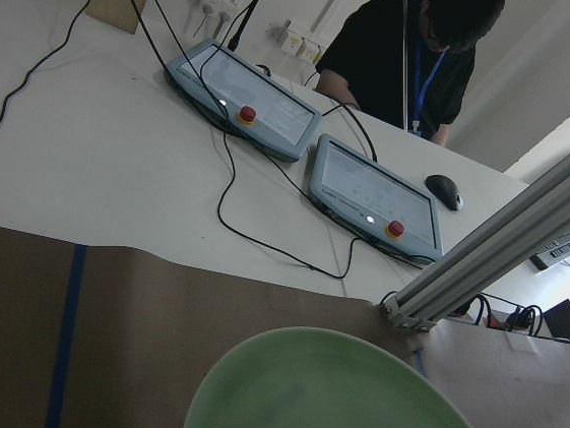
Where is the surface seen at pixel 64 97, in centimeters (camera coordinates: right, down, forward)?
(-33.2, -17.6, 70.9)

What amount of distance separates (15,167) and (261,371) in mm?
462

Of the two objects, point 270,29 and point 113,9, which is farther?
point 270,29

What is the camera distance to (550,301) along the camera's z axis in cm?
108.4

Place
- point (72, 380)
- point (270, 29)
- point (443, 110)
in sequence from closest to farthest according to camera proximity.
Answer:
1. point (72, 380)
2. point (443, 110)
3. point (270, 29)

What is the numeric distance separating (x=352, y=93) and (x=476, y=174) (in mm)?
436

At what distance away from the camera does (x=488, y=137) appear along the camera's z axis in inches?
95.01

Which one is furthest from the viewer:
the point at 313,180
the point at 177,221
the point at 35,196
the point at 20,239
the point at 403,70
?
the point at 403,70

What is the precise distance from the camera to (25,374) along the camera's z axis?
350 millimetres

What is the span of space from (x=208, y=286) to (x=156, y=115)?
410 millimetres

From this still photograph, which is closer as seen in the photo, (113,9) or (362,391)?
(362,391)

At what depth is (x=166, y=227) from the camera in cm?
64.8

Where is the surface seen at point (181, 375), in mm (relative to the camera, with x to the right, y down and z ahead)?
(-90, 141, 411)

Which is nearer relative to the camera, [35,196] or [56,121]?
[35,196]

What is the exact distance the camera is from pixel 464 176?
1312 mm

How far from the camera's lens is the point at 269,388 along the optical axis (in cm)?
29.1

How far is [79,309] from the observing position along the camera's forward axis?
1.322ft

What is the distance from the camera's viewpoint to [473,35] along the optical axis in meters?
1.247

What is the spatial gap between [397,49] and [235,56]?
1.989 feet

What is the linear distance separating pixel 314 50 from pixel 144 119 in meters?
1.803

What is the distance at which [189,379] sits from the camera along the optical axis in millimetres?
413

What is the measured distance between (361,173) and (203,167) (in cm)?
35.1

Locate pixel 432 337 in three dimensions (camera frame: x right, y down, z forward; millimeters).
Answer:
(193, 161, 619)
